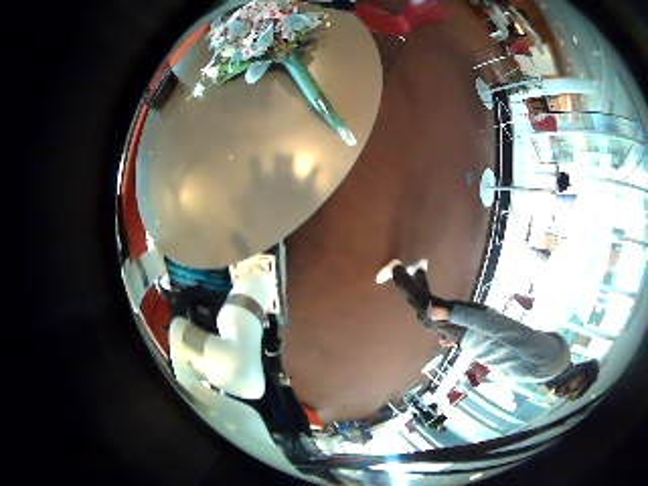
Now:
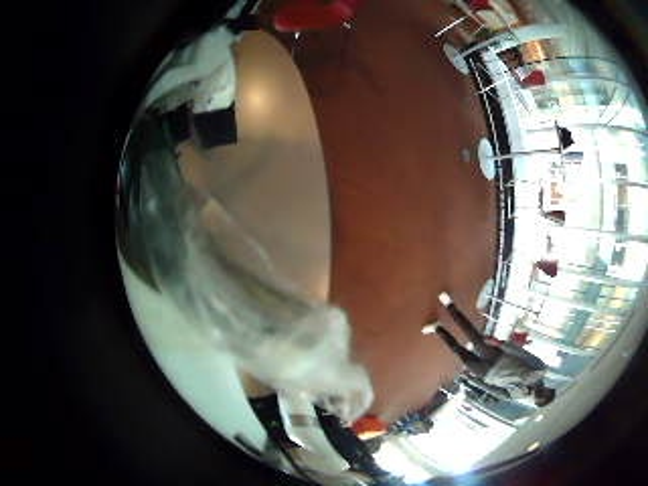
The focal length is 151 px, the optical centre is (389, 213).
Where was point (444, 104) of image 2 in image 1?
[461, 128]
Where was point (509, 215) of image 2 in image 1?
[496, 244]
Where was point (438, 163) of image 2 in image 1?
[443, 174]
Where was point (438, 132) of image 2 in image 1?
[449, 149]
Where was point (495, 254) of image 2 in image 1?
[476, 277]
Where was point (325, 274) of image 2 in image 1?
[358, 151]
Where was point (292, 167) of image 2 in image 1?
[364, 96]
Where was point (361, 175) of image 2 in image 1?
[377, 159]
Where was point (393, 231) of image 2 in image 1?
[389, 216]
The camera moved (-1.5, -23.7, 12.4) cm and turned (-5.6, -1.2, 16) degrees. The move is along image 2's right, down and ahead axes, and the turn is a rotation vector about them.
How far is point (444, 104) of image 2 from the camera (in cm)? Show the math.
In image 1: (461, 128)
Lens distortion: too large to triangulate
Depth ~ 137.4 cm
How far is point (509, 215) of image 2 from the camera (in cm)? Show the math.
In image 1: (496, 244)
Lens distortion: too large to triangulate
Depth ~ 197.3 cm
